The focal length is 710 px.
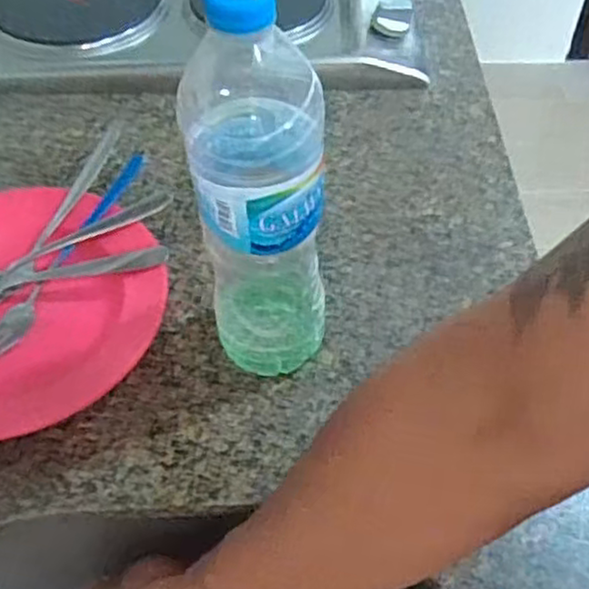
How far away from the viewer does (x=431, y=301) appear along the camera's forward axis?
21.36 inches

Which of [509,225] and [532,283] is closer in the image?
[532,283]

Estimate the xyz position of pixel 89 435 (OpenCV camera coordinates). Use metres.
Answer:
(-0.136, 0.094, 0.478)

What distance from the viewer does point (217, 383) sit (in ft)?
1.649

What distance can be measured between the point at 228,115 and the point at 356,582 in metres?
0.256

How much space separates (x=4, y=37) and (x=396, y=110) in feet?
1.306

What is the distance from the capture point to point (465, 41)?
743mm

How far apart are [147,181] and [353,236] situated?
0.616 ft

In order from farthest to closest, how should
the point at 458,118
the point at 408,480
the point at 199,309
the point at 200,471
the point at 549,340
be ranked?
the point at 458,118 → the point at 199,309 → the point at 200,471 → the point at 408,480 → the point at 549,340

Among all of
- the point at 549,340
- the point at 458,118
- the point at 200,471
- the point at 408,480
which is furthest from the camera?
the point at 458,118

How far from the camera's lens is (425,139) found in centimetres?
66.2

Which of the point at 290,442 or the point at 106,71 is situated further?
the point at 106,71

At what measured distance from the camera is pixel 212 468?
0.463 m

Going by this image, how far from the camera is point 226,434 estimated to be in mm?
478

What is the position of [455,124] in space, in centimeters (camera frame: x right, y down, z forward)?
(15.5, -16.4, 67.0)

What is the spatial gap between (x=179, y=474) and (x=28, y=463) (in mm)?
98

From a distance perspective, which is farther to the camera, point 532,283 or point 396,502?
point 396,502

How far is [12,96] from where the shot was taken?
68.5 cm

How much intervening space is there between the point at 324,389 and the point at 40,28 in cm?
49.2

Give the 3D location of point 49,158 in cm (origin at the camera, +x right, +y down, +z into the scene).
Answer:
(-21.8, -12.1, 64.0)

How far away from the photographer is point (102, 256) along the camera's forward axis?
53.8 centimetres

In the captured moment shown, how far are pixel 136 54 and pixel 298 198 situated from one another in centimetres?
42.2

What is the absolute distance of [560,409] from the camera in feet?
0.893
